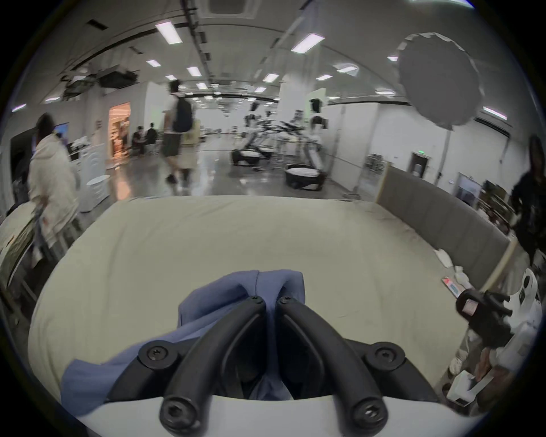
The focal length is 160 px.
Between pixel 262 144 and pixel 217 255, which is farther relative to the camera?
pixel 262 144

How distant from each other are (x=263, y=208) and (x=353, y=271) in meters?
0.540

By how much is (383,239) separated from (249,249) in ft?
2.246

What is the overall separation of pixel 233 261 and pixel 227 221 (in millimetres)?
247

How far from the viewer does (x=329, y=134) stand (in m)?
3.369

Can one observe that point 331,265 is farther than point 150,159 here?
No

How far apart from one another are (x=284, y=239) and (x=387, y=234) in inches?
24.47

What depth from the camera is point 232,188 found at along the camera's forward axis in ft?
8.196

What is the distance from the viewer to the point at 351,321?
338mm

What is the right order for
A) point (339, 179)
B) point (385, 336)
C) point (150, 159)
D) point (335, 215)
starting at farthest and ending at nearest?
point (150, 159) > point (339, 179) > point (335, 215) > point (385, 336)

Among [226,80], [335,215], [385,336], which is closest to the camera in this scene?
[385,336]

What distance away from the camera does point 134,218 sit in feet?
1.955

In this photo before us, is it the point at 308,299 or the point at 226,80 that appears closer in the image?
the point at 308,299

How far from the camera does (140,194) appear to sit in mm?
1979

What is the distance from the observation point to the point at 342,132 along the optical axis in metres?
2.915

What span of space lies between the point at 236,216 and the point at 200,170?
10.353 ft

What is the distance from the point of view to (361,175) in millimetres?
2591

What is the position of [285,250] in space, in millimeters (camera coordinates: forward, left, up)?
(577, -42, -112)

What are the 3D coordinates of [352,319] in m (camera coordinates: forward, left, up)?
(0.343, -0.211, -0.268)

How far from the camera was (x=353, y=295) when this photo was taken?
416 mm

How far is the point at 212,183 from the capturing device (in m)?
2.625

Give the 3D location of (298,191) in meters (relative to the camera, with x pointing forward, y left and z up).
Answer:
(2.661, -0.416, 0.473)

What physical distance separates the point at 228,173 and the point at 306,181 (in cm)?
162.4
